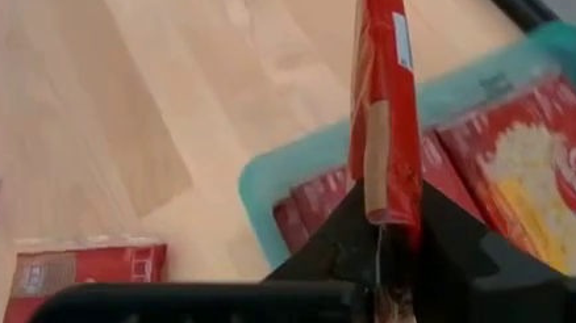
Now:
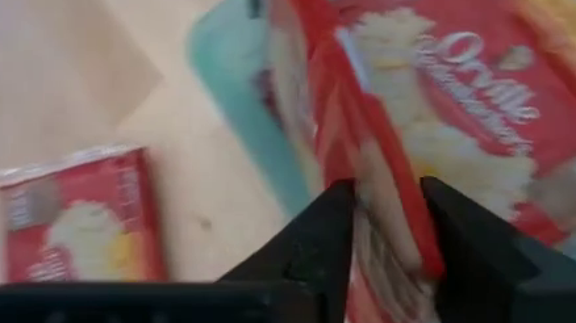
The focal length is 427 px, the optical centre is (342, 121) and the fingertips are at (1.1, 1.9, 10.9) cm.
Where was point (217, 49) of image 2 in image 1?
[254, 179]
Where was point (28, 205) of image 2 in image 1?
[42, 275]
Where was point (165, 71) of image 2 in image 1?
[196, 182]
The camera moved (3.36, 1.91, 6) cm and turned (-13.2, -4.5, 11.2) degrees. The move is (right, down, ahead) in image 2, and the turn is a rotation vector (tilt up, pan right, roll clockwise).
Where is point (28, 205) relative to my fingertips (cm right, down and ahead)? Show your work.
In image 1: (42, 275)
Lens distortion: small
Corrected for the turn = (42, 275) rotated by (13.2, 4.5, -11.2) degrees = (129, 212)
Parallax in x = 129 - 28 = 101 px
Pixels from centre = 129 - 342 = -213 px
Depth = (focal length * move right - pixels from centre * move ahead) / parallax = (427 * 3.36 - (-213) * 6) / 101 = (1434.72 - (-1278)) / 101 = 2712.72 / 101 = 26.9 cm
Right of the camera: about -20.1 cm
Down from the camera: about 5.4 cm
Offset = (right, down, depth) - fingertips = (-20.1, 5.4, 26.9) - (1.1, 1.9, 10.9) = (-21.2, 3.5, 16.0) cm
If I closed now, would that point be between the fingertips? no
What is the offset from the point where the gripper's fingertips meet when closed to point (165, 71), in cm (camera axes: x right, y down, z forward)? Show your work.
In image 1: (196, 182)
Lens distortion: small
Corrected for the turn = (196, 182) rotated by (13.2, 4.5, -11.2) degrees = (239, 106)
Parallax in x = 239 - 165 = 74 px
Pixels from centre = 239 - 342 = -103 px
Depth = (focal length * move right - pixels from centre * move ahead) / parallax = (427 * 3.36 - (-103) * 6) / 74 = (1434.72 - (-618)) / 74 = 2052.72 / 74 = 27.7 cm
Right of the camera = (x - centre x) * depth / focal length = (165 - 342) * 27.7 / 427 = -11.5 cm
Down from the camera = (y - centre y) * depth / focal length = (71 - 121) * 27.7 / 427 = -3.2 cm
Offset = (right, down, depth) - fingertips = (-11.5, -3.2, 27.7) - (1.1, 1.9, 10.9) = (-12.6, -5.1, 16.8) cm
If I closed now, would that point be between the fingertips? no
